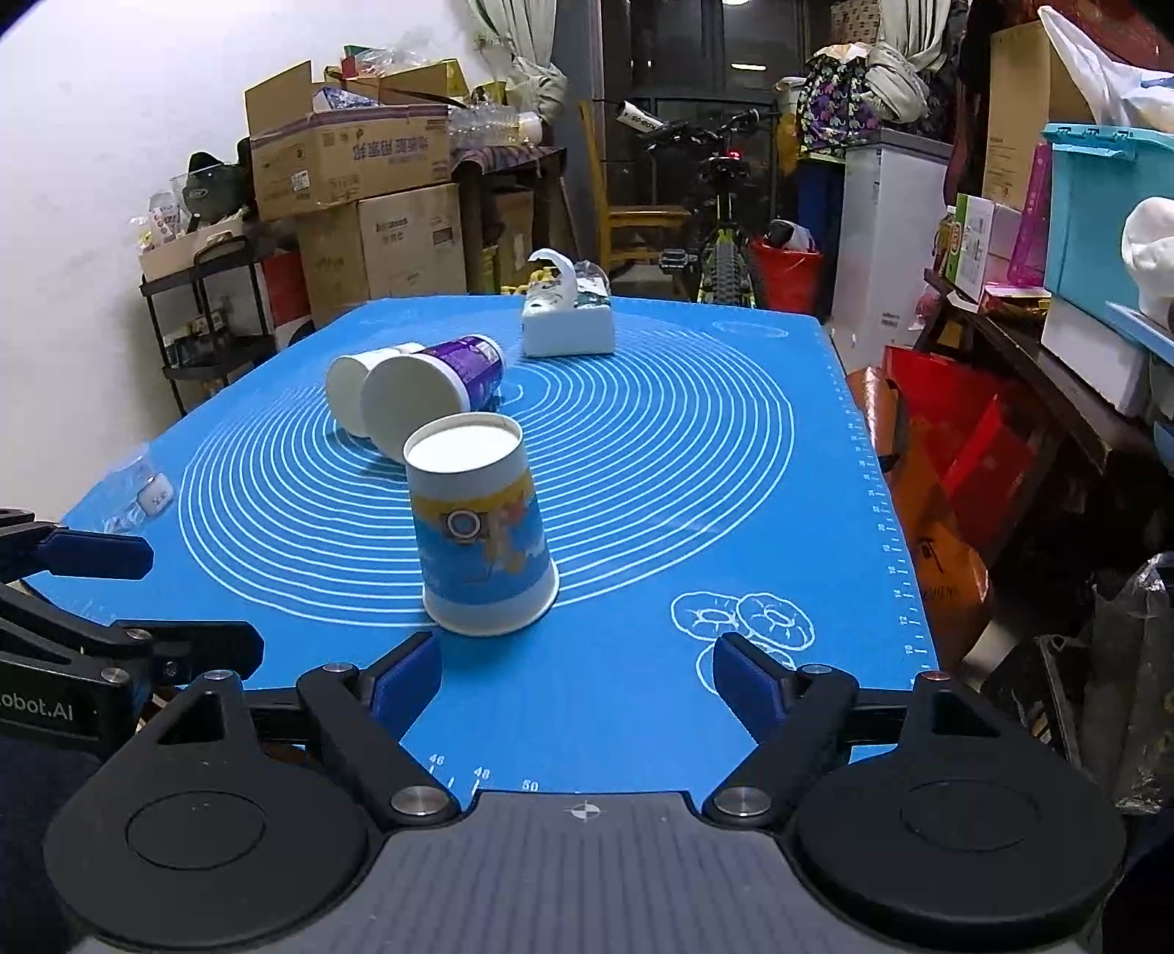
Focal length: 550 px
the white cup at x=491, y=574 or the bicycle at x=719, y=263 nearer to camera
The white cup
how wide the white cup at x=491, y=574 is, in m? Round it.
0.05 m
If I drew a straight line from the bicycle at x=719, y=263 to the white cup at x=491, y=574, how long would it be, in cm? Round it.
86 cm
